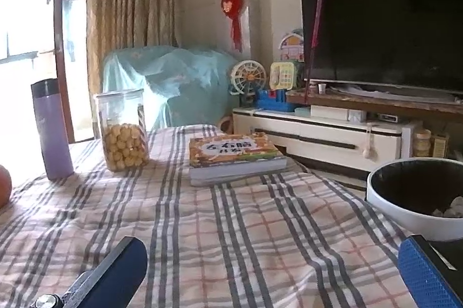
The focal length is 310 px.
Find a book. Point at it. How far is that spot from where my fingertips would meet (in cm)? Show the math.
Where the fingertips would meet: pixel (268, 231), depth ~ 13.1 cm
Book: pixel (222, 158), depth ~ 51.1 cm
Forward = object depth - fingertip depth = 51.1 - 13.1 = 38.0 cm
Right of the fingertips ~ -7.8 cm
Down from the fingertips ~ -2.2 cm
Straight-line distance = sqrt(forward**2 + right**2 + down**2) = sqrt(38.0**2 + (-7.8)**2 + (-2.2)**2) = 38.9 cm
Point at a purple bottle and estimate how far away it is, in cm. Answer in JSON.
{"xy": [47, 100], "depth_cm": 47.1}
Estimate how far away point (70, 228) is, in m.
0.325
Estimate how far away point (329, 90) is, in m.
1.785
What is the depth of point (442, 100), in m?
1.393
